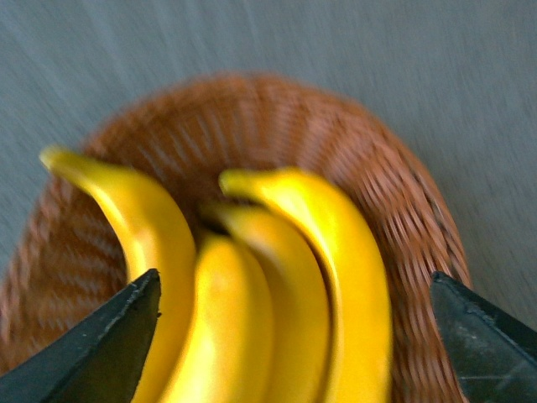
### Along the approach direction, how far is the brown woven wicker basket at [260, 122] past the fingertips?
About 15.2 cm

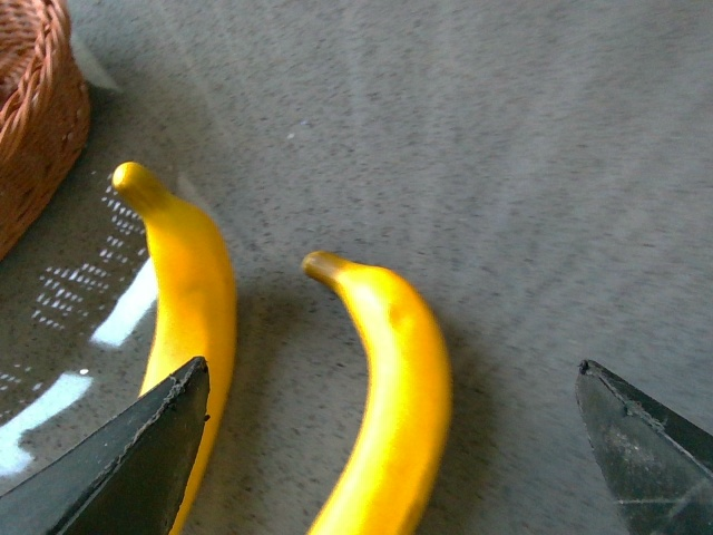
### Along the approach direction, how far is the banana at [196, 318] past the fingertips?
About 10.0 cm

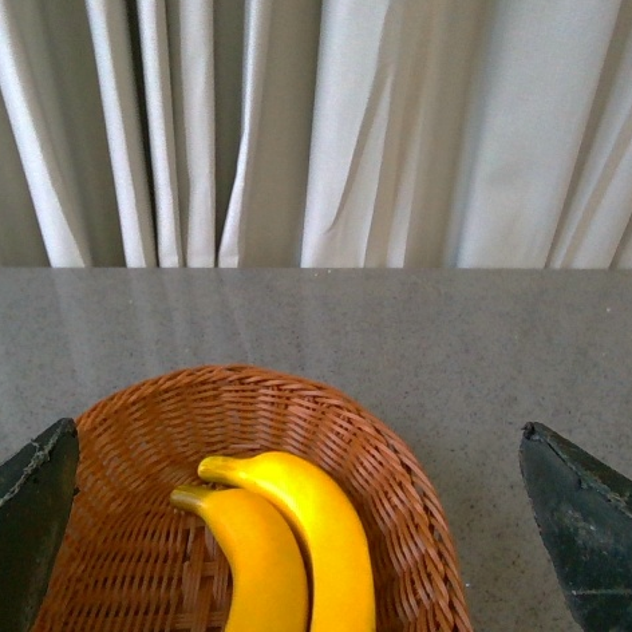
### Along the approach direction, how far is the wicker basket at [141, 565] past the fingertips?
About 12.0 cm

